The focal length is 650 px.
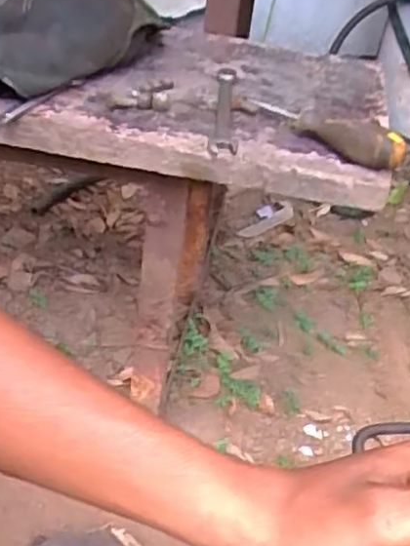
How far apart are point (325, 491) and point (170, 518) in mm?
66

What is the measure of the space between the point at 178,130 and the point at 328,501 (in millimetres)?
366

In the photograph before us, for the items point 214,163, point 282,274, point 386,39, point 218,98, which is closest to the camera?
point 214,163

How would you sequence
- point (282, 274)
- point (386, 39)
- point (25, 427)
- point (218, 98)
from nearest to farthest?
point (25, 427)
point (218, 98)
point (282, 274)
point (386, 39)

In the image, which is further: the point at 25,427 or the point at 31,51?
the point at 31,51

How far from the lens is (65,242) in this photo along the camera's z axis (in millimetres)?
1075

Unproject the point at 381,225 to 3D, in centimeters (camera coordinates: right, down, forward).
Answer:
(31.1, -8.3, 116.8)

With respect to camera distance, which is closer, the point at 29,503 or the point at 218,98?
the point at 218,98

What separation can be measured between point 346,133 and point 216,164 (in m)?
0.102

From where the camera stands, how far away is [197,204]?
0.879 meters

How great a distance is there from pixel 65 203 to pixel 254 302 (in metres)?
0.408

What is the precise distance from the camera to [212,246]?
1083 millimetres

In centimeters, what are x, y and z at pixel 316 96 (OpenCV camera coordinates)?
(10.0, -15.8, 59.9)

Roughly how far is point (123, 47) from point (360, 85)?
219mm

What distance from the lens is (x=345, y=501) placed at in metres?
0.247

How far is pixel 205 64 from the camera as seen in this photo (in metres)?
0.615

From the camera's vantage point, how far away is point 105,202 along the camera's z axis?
48.77 inches

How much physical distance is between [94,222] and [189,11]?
1.746 ft

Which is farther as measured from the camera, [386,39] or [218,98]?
[386,39]

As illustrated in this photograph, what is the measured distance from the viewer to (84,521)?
684 mm

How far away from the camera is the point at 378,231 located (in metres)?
1.161

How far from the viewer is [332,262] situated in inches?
42.59

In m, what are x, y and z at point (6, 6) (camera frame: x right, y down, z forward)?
(-0.159, -0.213, 0.537)
